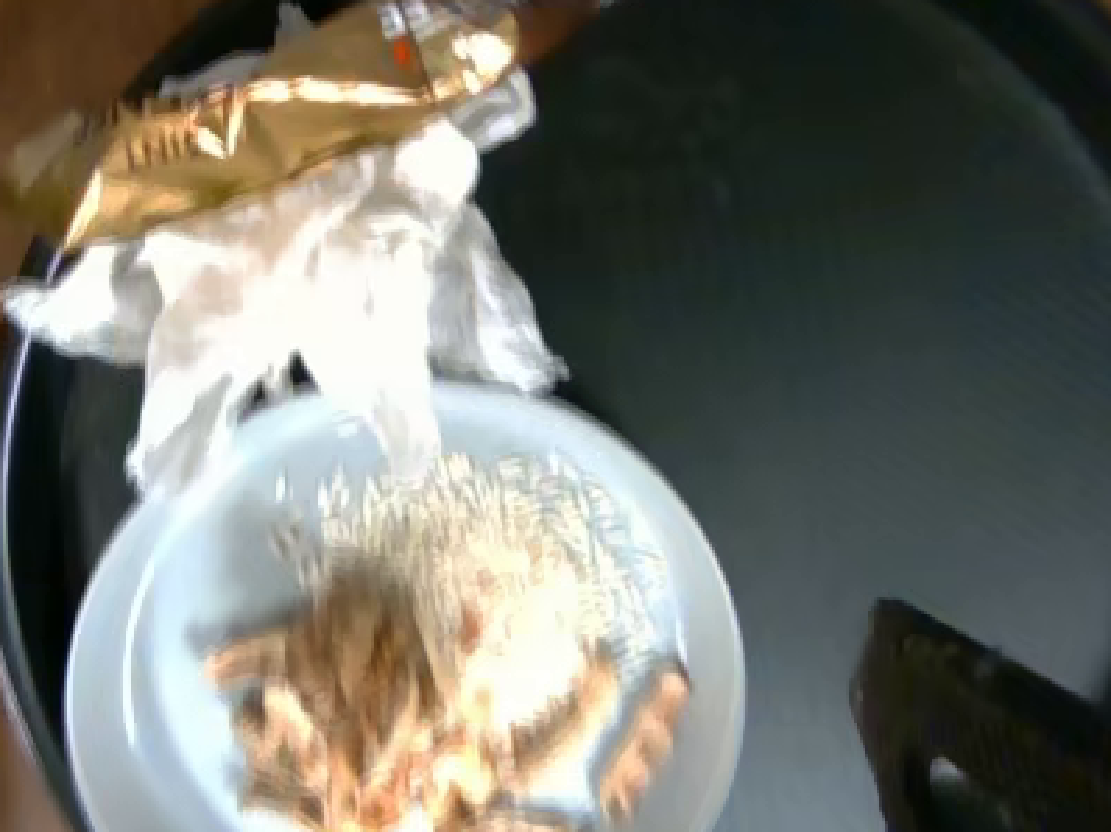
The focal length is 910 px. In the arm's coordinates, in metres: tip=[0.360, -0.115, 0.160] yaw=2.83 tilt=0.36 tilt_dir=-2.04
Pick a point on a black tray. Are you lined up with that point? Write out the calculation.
Black tray: at (858, 205)
Going straight down, the gripper lands at: (388, 406)
Offset right in the picture ~ 0.135 m
Offset up in the picture ~ 0.056 m
Picture right, in the arm's axes = (cos(yaw), sin(yaw)) = (cos(2.83), sin(2.83)) = (-0.952, 0.307)
Picture up, in the arm's axes = (-sin(yaw), cos(yaw)) = (-0.307, -0.952)
Move = offset right * picture right + offset up * picture up = 0.135 * (-0.952, 0.307) + 0.056 * (-0.307, -0.952) = (-0.146, -0.012) m
Target = tip + move = (0.360, -0.115) + (-0.146, -0.012) = (0.214, -0.127) m
Length of the move = sqrt((-0.146)**2 + (-0.012)**2) = 0.146 m
Lined up (within 0.02 m)? 0.146 >= 0.02, so no
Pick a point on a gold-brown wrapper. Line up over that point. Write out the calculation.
Gold-brown wrapper: at (115, 174)
Going straight down, the gripper lands at: (388, 406)
Offset right in the picture ~ -0.060 m
Offset up in the picture ~ 0.057 m
Picture right, in the arm's axes = (cos(yaw), sin(yaw)) = (cos(2.83), sin(2.83)) = (-0.952, 0.307)
Picture up, in the arm's axes = (-sin(yaw), cos(yaw)) = (-0.307, -0.952)
Move = offset right * picture right + offset up * picture up = -0.060 * (-0.952, 0.307) + 0.057 * (-0.307, -0.952) = (0.040, -0.073) m
Target = tip + move = (0.360, -0.115) + (0.040, -0.073) = (0.400, -0.188) m
Length of the move = sqrt(0.040**2 + (-0.073)**2) = 0.083 m
Already lined up (within 0.02 m)? 0.083 >= 0.02, so no
